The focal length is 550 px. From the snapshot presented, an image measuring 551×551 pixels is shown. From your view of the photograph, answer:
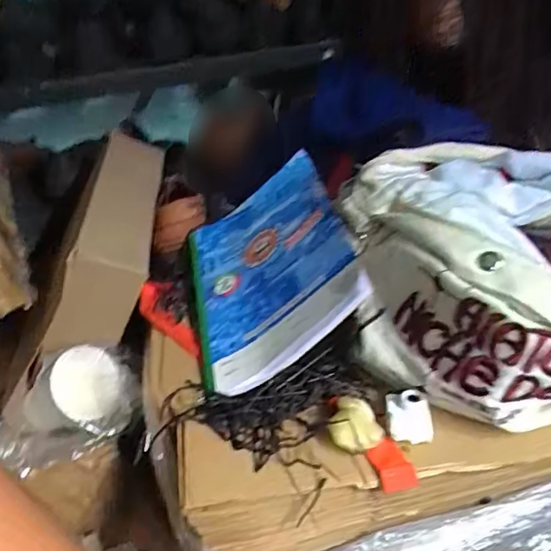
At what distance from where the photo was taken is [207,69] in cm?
86.2

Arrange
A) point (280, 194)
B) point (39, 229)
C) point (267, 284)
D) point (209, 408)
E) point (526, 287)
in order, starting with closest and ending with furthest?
point (526, 287)
point (209, 408)
point (267, 284)
point (280, 194)
point (39, 229)

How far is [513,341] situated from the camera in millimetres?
344

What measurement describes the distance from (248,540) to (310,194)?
0.325m

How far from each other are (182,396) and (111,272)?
16.0cm

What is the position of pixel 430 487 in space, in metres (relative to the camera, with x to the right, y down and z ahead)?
(0.111, 0.152, 0.391)

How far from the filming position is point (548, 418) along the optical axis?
398mm

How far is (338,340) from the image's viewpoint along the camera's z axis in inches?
17.95

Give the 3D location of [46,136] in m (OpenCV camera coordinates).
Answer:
(-0.423, -0.258, 1.013)

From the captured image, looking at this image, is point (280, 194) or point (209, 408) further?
point (280, 194)

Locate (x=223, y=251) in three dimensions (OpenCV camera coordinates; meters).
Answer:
(-0.056, -0.026, 0.588)

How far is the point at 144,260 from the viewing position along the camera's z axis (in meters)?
0.560

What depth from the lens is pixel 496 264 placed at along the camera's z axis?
0.359 meters

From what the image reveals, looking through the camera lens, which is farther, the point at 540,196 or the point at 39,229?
the point at 39,229

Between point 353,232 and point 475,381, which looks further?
point 353,232

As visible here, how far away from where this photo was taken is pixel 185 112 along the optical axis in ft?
3.282

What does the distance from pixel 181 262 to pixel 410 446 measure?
0.338 metres

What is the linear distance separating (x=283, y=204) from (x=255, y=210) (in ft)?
0.131

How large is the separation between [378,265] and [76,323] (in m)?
0.324

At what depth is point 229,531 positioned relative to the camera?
373 mm

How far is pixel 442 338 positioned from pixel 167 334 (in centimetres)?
26.7

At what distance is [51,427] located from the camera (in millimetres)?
561

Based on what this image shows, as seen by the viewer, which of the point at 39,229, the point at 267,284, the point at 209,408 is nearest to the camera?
the point at 209,408
